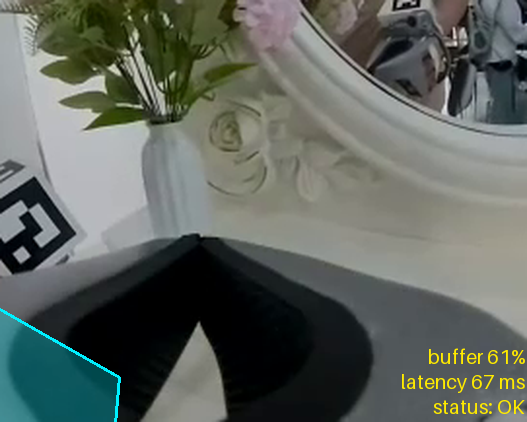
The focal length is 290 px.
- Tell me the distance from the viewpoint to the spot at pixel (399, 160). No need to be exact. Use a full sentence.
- The distance from the camera to the spot at pixel (399, 160) is 9 in.
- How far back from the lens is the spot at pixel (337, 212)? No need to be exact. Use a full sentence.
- The camera is separated from the spot at pixel (337, 212) by 12 in.
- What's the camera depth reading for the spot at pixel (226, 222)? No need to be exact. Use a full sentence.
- Measured from the camera, the spot at pixel (226, 222) is 13 in away.
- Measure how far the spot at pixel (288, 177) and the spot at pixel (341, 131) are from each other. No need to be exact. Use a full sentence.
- The straight-line distance between the spot at pixel (288, 177) and the spot at pixel (341, 131) is 3 in.
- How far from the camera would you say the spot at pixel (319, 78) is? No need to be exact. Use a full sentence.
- The spot at pixel (319, 78) appears at a camera distance of 9 in.
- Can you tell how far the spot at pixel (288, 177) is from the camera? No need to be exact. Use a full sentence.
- The z-distance from the camera to the spot at pixel (288, 177) is 12 in.
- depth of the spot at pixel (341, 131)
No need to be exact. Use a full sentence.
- In this image, the depth of the spot at pixel (341, 131) is roughly 9 in.
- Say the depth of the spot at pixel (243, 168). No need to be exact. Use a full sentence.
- The camera's distance to the spot at pixel (243, 168) comes out to 12 in.
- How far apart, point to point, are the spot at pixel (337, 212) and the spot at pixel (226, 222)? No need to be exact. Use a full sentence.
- The estimated distance from the spot at pixel (226, 222) to the spot at pixel (337, 212) is 4 in.
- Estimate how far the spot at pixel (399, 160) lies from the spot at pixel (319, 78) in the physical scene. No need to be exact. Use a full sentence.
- The spot at pixel (319, 78) and the spot at pixel (399, 160) sit about 4 in from each other.
